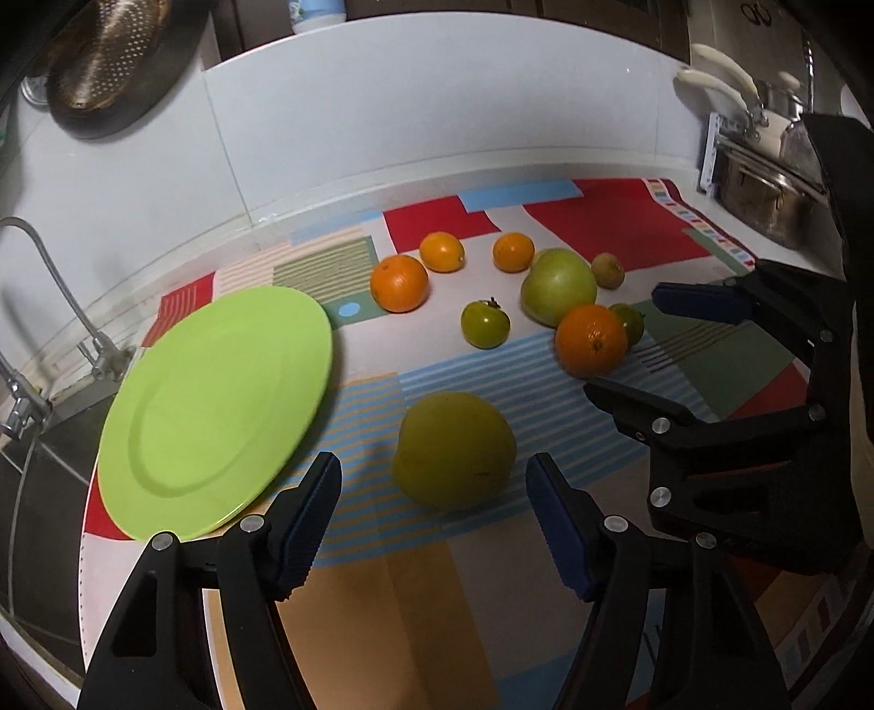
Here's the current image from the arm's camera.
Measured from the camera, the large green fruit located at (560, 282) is 18 cm away.
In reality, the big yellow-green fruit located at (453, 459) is 4 cm wide.
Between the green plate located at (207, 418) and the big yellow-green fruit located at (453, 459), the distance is 18 cm.
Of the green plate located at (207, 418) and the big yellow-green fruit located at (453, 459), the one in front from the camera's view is the big yellow-green fruit.
